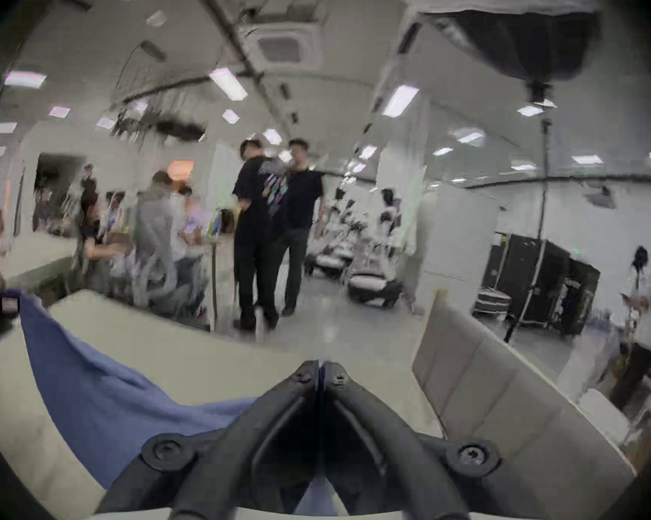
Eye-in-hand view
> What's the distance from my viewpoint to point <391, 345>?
Around 204.0 cm.
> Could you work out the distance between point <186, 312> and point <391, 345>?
Around 191.1 cm.
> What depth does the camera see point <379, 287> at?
Around 280.1 cm.
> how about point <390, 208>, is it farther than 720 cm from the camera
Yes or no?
No.
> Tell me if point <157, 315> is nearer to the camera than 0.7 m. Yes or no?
No.
